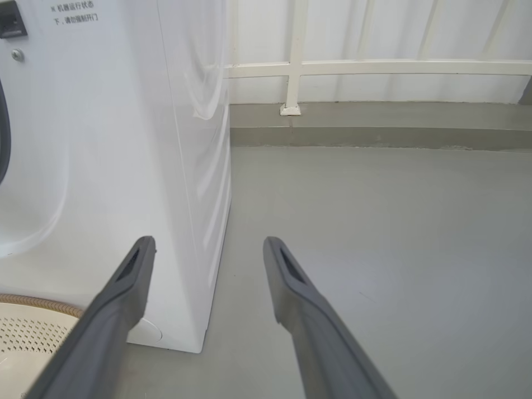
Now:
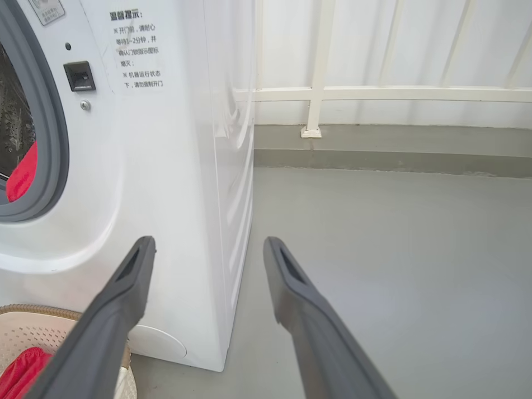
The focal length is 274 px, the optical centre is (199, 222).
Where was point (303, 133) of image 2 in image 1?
[282, 111]
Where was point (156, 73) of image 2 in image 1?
[89, 3]
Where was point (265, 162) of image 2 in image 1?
[243, 141]
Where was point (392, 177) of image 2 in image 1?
[371, 153]
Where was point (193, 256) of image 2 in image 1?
[156, 229]
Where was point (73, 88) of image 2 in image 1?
[1, 34]
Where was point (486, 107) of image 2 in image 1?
[463, 81]
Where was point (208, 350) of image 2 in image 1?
[184, 331]
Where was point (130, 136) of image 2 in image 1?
[69, 87]
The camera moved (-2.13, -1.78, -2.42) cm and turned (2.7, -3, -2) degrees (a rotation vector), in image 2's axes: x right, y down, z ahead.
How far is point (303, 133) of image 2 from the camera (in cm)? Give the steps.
In image 1: (282, 111)
Lens distortion: small
Corrected for the turn = (282, 111) rotated by (-2.7, 3, 2) degrees = (300, 127)
Shift in y = 127 - 133 = -6 px, too small to triangulate
Depth ≈ 107.4 cm
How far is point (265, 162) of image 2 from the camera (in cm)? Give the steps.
In image 1: (243, 141)
Lens distortion: small
Corrected for the turn = (243, 141) rotated by (-2.7, 3, 2) degrees = (260, 156)
Shift in y = 156 - 162 = -6 px, too small to triangulate
Depth ≈ 106.5 cm
